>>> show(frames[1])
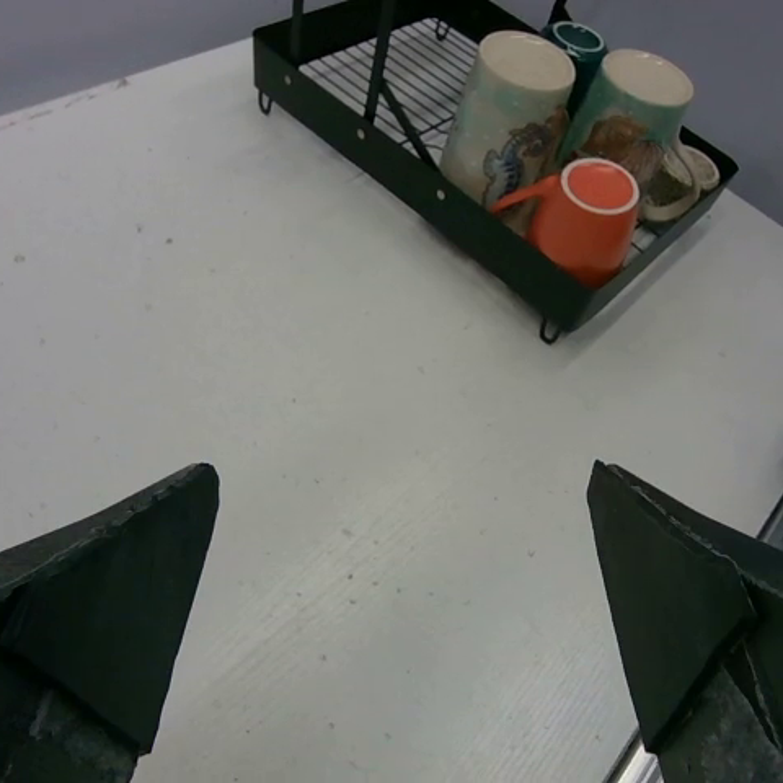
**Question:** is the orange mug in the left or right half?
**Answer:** Right

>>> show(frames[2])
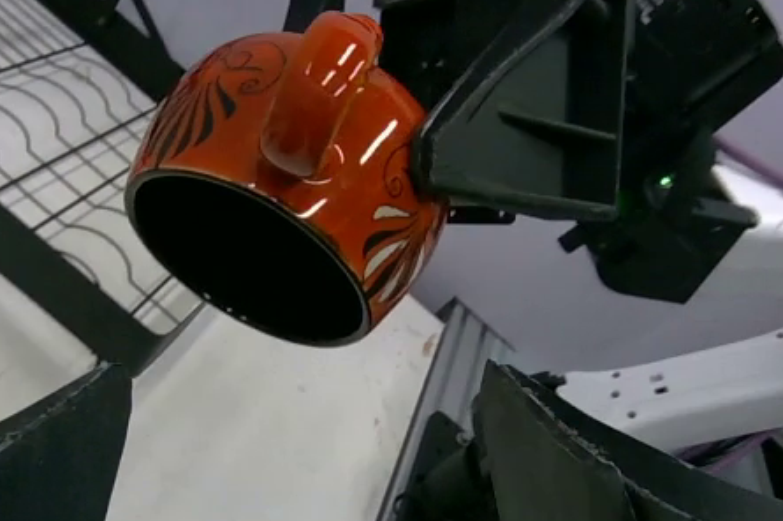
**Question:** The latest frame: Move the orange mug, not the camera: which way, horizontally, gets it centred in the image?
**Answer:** Right

